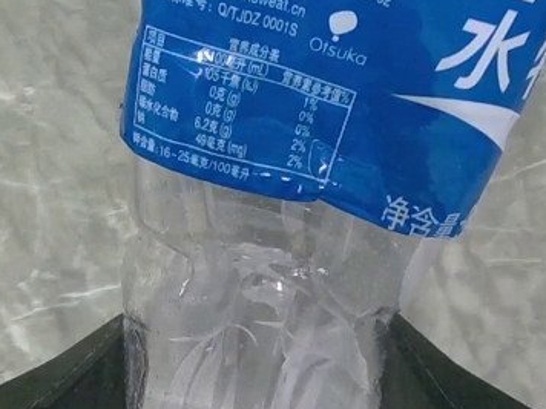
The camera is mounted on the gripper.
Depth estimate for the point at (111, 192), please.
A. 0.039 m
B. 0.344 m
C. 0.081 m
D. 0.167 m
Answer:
D
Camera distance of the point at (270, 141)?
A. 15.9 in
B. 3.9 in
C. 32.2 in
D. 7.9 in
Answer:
B
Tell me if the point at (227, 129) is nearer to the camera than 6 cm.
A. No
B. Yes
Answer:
A
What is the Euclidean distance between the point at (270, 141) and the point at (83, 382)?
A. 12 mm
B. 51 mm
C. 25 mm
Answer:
B
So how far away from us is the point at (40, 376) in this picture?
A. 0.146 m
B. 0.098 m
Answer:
B
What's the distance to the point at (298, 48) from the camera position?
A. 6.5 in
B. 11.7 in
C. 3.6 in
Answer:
C
